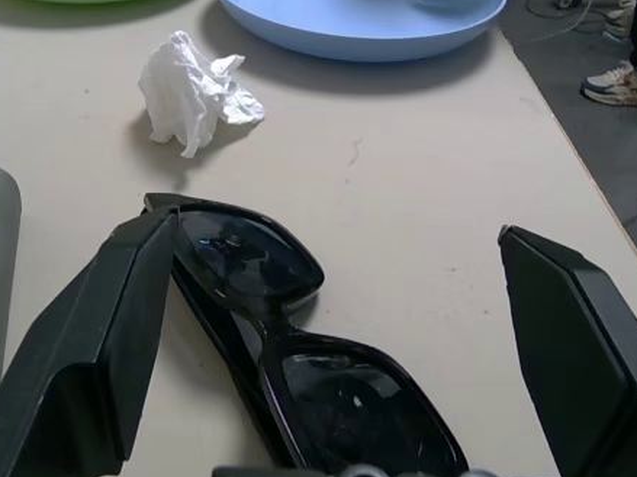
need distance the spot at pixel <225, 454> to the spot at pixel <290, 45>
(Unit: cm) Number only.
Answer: 24.6
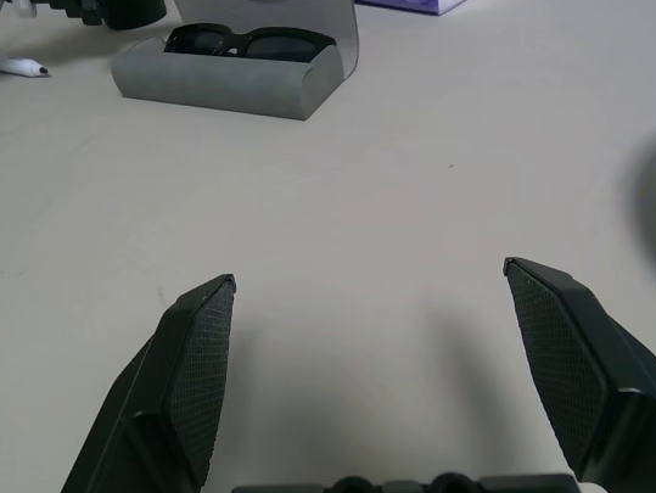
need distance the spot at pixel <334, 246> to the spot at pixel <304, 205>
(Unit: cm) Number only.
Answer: 3.5
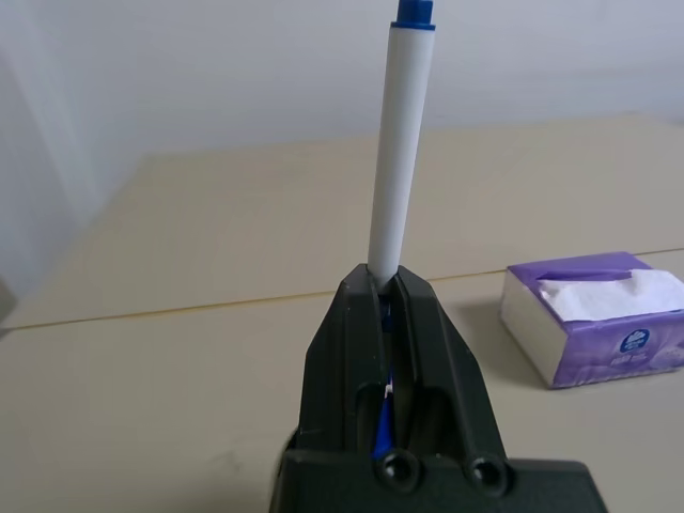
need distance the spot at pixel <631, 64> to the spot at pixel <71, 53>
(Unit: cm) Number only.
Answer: 129.3
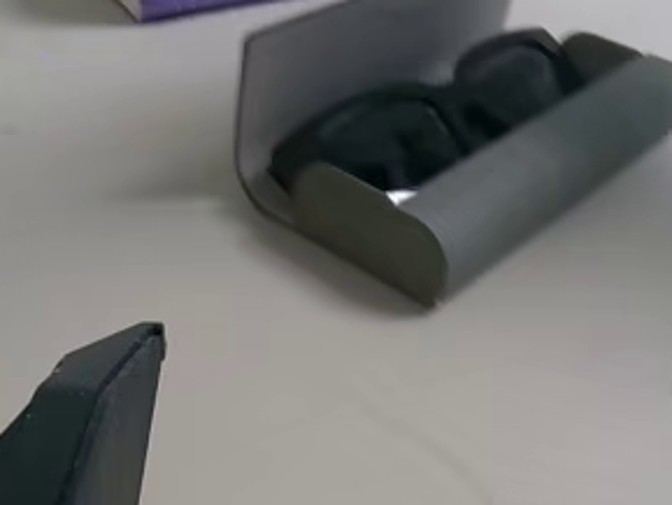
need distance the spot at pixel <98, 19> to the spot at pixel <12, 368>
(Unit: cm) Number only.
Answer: 22.1
